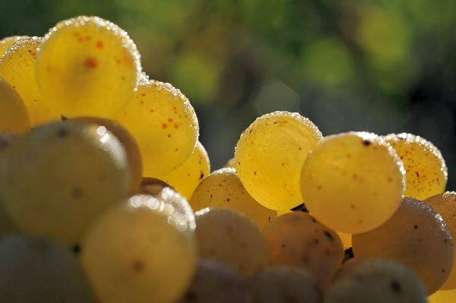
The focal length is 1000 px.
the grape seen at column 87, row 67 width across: 1.5 cm
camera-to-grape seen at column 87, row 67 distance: 14.5 cm
